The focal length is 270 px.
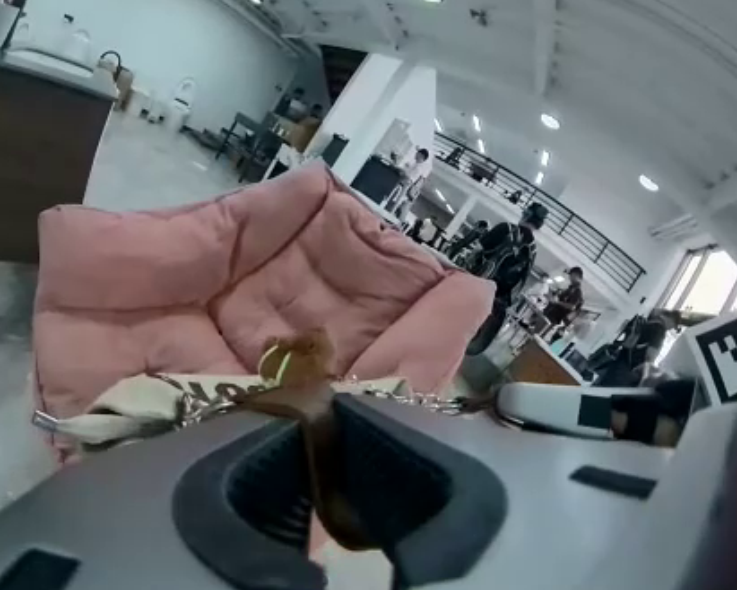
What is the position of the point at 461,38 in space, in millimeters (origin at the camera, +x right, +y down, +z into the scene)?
(1114, -2659, 2126)

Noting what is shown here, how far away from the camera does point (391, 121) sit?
3060 millimetres

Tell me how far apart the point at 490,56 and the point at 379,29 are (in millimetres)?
1414

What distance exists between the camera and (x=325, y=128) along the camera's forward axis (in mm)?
3358

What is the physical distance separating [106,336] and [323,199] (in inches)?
23.35

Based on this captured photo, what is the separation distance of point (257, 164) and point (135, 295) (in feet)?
12.539

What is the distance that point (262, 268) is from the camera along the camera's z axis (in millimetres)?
634

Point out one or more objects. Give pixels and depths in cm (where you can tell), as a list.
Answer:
- bag [153,395]
- brown strap [320,456]
- pink seat [251,282]: 61.5 cm

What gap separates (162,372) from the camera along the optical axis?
0.413 meters

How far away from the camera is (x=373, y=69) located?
303.9cm

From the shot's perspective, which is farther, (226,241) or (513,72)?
(513,72)

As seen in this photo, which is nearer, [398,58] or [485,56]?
[485,56]

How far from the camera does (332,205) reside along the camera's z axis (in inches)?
27.06

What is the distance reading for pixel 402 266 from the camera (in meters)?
0.645

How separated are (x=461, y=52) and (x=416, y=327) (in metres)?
3.407

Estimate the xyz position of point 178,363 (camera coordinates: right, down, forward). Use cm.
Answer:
(-36.6, 14.4, 44.7)

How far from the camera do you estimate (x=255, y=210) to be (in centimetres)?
59.4

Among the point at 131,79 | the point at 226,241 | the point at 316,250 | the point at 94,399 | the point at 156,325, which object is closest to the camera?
the point at 94,399
